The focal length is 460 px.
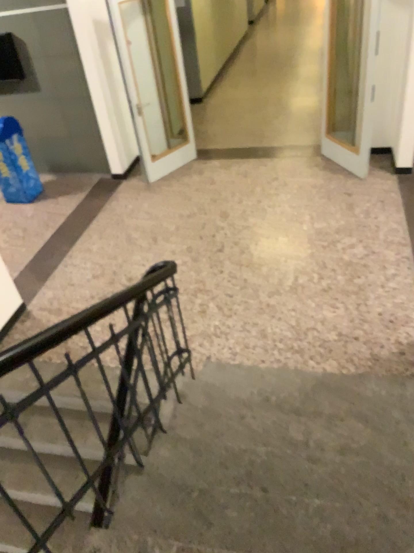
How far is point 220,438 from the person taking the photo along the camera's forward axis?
2396 millimetres

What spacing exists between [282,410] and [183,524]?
99 centimetres

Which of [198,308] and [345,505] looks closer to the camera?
[345,505]

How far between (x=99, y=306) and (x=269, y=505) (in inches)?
42.1

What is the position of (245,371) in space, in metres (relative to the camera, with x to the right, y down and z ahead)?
(0.28, 0.70, 3.22)

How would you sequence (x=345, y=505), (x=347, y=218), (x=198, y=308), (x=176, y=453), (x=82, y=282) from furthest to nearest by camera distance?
1. (x=347, y=218)
2. (x=82, y=282)
3. (x=198, y=308)
4. (x=176, y=453)
5. (x=345, y=505)

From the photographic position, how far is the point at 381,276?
410 centimetres

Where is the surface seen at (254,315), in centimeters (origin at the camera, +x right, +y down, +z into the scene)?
(41, 38, 391)

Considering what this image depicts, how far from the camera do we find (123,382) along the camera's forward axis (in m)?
2.18

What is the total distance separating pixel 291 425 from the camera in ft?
8.15

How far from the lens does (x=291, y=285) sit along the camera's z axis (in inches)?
164

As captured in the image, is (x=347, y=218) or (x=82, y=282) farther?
(x=347, y=218)

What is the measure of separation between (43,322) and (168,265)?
190 centimetres

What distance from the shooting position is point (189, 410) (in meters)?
2.68

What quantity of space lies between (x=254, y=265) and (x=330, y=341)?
118 centimetres

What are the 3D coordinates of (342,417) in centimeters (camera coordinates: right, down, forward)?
(75, 80, 255)

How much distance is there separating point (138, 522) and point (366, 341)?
2283mm

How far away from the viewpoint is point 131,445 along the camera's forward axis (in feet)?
7.58

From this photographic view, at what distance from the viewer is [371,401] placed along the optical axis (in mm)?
2705

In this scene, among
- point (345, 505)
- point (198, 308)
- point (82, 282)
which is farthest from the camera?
point (82, 282)

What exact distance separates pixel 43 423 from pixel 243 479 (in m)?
1.81

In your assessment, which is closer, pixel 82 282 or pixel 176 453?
pixel 176 453

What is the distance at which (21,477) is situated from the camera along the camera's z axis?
2988 millimetres
